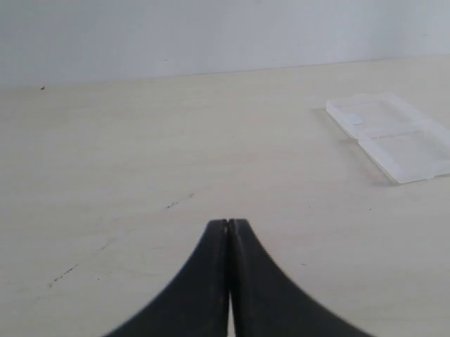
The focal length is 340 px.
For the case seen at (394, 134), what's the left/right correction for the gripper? right: 22.9 centimetres
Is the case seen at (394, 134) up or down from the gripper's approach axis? down
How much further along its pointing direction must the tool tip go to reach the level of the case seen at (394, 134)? roughly 35.0 centimetres
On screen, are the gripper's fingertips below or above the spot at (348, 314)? above
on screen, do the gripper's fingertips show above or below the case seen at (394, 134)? below
